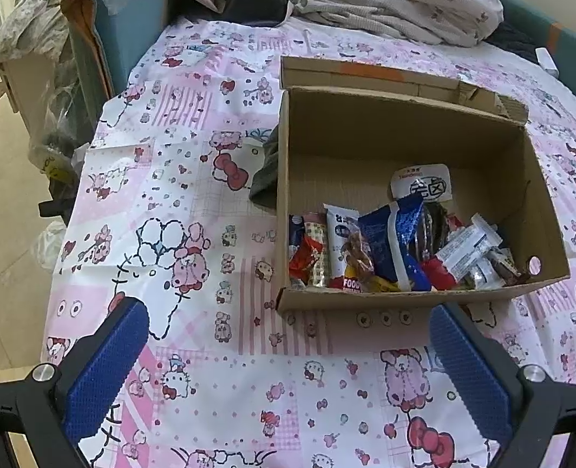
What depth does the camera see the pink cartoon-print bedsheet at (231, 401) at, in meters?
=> 0.243 m.
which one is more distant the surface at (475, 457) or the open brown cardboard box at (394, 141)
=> The open brown cardboard box at (394, 141).
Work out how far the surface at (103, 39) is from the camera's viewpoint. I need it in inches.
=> 15.4 in.
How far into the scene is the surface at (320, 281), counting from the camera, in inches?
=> 12.0 in.
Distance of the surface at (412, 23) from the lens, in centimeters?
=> 84.5 cm.
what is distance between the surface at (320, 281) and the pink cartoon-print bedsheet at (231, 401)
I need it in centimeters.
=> 13.4 cm.
